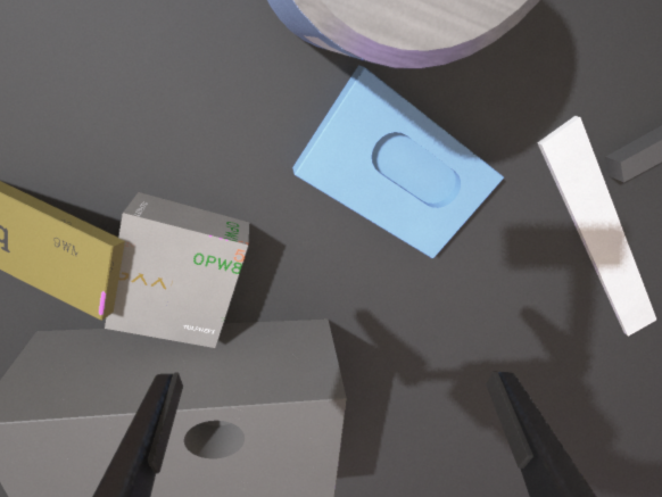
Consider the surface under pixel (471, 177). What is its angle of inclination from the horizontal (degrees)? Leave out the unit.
0
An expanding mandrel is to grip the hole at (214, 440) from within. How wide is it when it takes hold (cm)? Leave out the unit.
3.2
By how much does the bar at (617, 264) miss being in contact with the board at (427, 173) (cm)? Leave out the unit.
2.8
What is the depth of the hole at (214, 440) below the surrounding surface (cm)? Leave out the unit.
2.1
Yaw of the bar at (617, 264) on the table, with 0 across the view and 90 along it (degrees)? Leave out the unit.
53
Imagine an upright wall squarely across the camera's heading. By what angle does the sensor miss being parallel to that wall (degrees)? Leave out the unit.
60
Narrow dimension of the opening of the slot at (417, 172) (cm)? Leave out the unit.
2.3
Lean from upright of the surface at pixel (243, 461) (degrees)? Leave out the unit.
90
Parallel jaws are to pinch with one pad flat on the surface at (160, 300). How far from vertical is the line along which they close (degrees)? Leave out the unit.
0
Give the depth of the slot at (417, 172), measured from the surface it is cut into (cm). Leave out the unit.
0.7
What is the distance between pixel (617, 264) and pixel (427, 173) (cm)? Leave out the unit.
16.3
